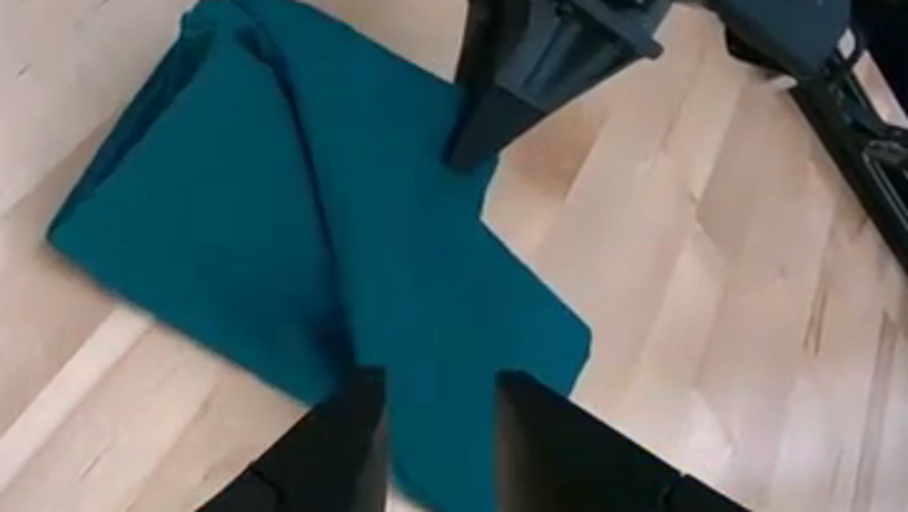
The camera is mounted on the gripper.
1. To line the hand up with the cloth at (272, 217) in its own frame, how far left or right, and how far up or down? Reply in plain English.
Go 4 cm to the left and 3 cm down.
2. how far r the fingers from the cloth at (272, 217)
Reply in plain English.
About 20 cm straight-line.
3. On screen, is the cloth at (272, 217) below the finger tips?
No.
